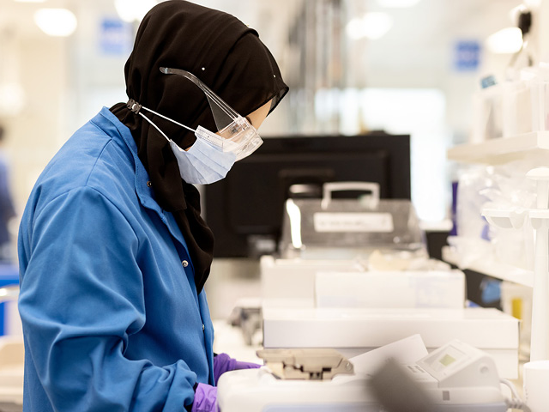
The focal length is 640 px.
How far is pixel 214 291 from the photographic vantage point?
2.75 metres

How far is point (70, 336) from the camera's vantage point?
35.2 inches

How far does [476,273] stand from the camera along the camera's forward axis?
242 cm

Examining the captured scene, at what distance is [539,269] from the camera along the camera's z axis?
117 centimetres

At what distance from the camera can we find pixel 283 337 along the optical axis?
120 cm

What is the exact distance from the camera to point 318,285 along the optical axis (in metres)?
1.45

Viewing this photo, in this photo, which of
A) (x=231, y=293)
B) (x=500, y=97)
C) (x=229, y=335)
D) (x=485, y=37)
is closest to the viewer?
(x=500, y=97)

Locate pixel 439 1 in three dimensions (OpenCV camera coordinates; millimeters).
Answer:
(1813, -2246, 6949)

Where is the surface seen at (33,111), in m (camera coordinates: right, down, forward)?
(-2.48, -0.98, 6.57)

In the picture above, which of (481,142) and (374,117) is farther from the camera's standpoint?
(374,117)

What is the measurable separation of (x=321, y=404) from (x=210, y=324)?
18.4 inches

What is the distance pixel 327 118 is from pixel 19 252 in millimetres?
3544

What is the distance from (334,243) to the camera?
1.92 meters

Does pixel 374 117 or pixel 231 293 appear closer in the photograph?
pixel 231 293

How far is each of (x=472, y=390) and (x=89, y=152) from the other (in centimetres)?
70

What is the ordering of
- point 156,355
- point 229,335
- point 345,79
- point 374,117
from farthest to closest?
1. point 374,117
2. point 345,79
3. point 229,335
4. point 156,355

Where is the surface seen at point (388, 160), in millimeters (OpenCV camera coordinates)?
(418, -169, 2330)

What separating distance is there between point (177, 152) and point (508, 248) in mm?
808

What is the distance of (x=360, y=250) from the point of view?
1.91 meters

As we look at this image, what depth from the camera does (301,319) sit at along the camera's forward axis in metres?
1.21

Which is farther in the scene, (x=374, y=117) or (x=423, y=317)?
(x=374, y=117)

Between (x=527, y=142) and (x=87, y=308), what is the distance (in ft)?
2.97

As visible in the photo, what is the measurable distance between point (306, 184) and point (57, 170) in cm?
139
